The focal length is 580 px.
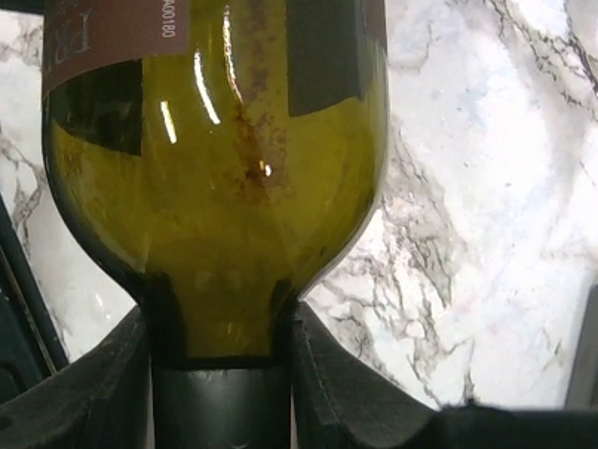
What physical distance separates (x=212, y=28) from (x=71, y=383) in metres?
0.061

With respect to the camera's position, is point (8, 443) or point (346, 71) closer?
point (8, 443)

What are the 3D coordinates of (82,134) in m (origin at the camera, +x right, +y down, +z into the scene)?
(-0.038, -0.016, 0.100)

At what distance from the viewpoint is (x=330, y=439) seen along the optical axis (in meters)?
0.067

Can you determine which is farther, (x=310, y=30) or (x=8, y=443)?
(x=310, y=30)

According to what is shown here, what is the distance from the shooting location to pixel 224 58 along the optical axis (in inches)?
3.75

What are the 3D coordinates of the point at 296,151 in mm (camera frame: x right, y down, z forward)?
(-1, -13, 102)

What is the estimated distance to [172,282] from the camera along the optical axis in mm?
106

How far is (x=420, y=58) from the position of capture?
29.7 cm

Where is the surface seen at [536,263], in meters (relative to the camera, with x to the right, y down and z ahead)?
(0.124, 0.020, 0.315)

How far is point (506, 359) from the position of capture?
1.059 feet

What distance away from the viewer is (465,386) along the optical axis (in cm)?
32.4

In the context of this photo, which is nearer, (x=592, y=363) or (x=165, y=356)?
(x=165, y=356)

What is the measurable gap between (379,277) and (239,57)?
0.230m

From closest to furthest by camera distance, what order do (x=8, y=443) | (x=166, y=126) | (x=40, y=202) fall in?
(x=8, y=443)
(x=166, y=126)
(x=40, y=202)

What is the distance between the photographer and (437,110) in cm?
30.1

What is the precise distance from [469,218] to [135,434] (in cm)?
24.2

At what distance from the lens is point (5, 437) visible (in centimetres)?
6.5

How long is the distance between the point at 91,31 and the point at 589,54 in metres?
0.275

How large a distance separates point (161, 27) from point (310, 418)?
66mm

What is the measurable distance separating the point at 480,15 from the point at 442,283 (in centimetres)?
13.7

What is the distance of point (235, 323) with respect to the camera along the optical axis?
10.8 cm

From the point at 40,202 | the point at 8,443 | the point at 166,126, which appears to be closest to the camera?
the point at 8,443
